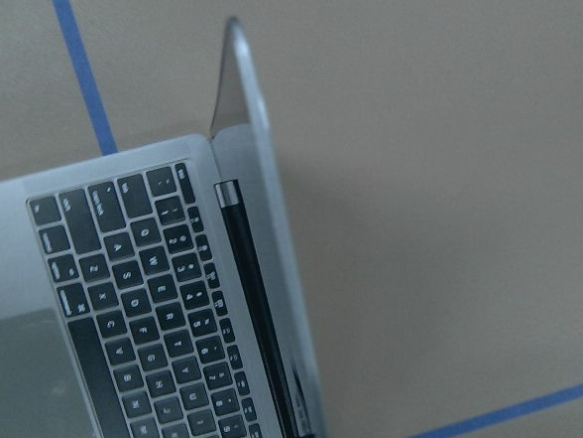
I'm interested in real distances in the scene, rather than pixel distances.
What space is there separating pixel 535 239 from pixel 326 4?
0.700 feet

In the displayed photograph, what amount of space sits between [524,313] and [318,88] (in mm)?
213

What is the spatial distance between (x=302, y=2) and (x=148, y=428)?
0.29 m

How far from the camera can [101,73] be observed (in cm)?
29.4

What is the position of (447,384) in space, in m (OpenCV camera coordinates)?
(0.112, 0.118, 0.329)

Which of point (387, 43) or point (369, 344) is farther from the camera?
point (369, 344)

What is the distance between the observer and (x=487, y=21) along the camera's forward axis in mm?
301

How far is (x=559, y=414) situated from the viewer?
1.100 ft

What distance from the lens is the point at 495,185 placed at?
314mm

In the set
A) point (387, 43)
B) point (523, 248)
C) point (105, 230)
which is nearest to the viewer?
point (105, 230)

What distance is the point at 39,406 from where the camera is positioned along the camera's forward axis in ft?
0.94

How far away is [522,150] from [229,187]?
19.9cm

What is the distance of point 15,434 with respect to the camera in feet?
0.94

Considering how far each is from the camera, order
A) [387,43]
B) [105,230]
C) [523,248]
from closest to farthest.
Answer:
[105,230]
[387,43]
[523,248]

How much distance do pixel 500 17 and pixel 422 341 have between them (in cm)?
22.4

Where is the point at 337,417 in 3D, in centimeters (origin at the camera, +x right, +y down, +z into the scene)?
(3.3, 14.1, 32.8)

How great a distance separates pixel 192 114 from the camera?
0.30 m

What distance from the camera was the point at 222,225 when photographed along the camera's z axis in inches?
11.15

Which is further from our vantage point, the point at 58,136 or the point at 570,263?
the point at 570,263

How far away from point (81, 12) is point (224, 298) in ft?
0.66

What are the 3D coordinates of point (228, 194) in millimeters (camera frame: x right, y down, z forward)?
(-38, -15, 276)

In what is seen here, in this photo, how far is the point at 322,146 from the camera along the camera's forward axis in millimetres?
305
